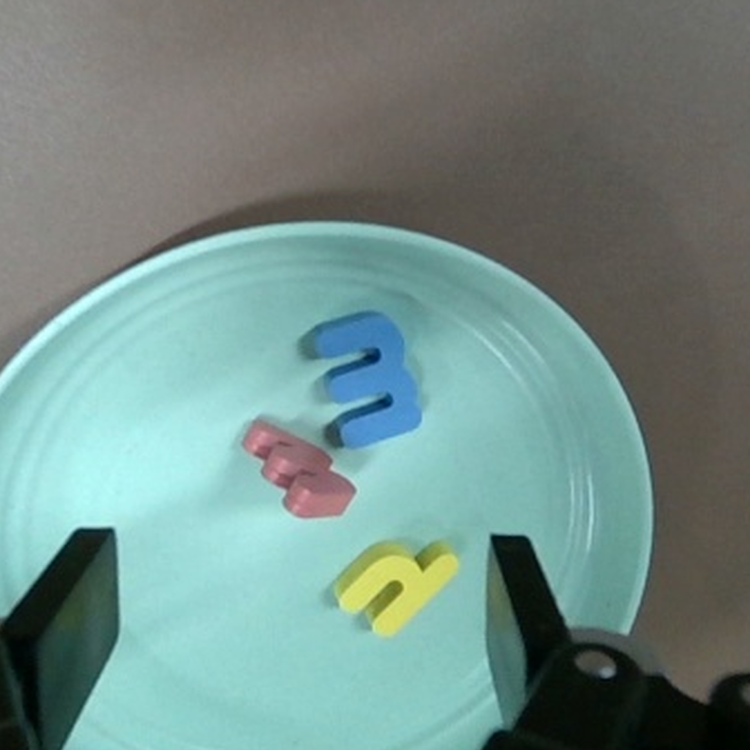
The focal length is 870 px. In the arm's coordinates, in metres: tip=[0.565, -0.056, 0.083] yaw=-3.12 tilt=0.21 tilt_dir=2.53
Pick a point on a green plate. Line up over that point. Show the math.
Green plate: at (239, 684)
Going straight down, the gripper lands at: (270, 430)
Offset right in the image ≈ -0.013 m
Offset up in the image ≈ -0.087 m
Image right, in the arm's axes = (cos(yaw), sin(yaw)) = (cos(-3.12), sin(-3.12)) = (-1.000, -0.022)
Image up, in the arm's axes = (-sin(yaw), cos(yaw)) = (0.022, -1.000)
Move = offset right × image right + offset up × image up = -0.013 × (-1.000, -0.022) + (-0.087) × (0.022, -1.000) = (0.011, 0.087) m
New position = tip + move = (0.565, -0.056) + (0.011, 0.087) = (0.576, 0.031) m
Distance to move = √(0.011² + 0.087²) = 0.088 m
Lined up to begin with (within 0.02 m)? 0.088 ≥ 0.02, so no
